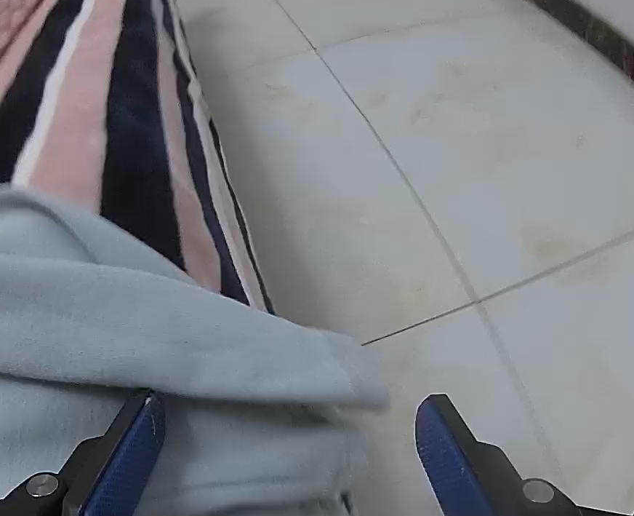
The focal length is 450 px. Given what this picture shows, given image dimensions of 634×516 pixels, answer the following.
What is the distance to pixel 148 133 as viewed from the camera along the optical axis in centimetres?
20.8

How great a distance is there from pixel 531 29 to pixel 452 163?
2.187 feet

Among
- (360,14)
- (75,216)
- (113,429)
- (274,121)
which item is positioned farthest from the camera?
(360,14)

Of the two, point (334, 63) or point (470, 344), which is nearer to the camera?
point (470, 344)

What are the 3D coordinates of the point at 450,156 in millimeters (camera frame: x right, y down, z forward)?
(260, -197, 830)

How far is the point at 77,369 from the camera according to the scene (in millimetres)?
103

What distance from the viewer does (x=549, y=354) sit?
600 millimetres

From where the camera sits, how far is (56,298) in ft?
0.37

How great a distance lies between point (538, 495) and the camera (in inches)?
2.64

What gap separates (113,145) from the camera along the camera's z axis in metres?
0.18

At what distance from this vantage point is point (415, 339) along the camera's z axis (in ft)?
2.12

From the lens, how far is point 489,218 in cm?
74.2

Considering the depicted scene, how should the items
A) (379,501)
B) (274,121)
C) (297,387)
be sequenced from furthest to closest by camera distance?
(274,121) → (379,501) → (297,387)

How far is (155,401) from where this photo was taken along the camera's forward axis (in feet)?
0.33

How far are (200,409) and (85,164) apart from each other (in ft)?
0.39

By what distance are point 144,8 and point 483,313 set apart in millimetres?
600

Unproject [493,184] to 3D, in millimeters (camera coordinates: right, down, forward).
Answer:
(328, -138, 781)

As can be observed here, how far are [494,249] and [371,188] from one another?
0.809ft

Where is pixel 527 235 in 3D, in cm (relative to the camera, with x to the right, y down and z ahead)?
(36.3, -4.2, 71.4)

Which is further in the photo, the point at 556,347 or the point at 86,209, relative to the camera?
the point at 556,347

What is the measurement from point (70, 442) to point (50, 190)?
104 mm

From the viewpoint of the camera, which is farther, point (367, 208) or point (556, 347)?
point (367, 208)
